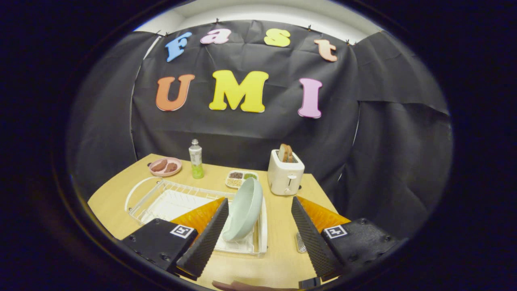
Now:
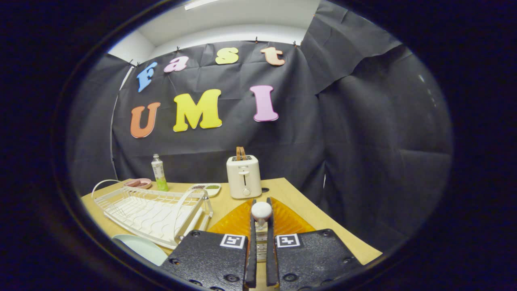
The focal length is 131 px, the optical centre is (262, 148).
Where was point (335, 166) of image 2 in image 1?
[353, 172]
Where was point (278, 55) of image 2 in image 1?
[331, 50]
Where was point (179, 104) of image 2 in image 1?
[219, 80]
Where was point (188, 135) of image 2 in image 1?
[225, 115]
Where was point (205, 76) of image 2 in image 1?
[251, 55]
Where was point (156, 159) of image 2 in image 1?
[195, 146]
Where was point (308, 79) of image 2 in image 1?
[355, 83]
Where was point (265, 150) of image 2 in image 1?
[300, 144]
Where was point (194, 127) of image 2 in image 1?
[233, 107]
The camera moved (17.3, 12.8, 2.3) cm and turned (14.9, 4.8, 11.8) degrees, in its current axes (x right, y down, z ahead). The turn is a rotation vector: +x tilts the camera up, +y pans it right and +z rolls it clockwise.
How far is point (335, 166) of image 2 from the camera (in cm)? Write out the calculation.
Same point in image 1: (353, 172)
Lens distortion: too large to triangulate
Depth ~ 72.0 cm
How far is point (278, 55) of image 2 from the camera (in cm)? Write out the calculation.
Same point in image 1: (331, 50)
Lens distortion: too large to triangulate
Depth ~ 85.6 cm
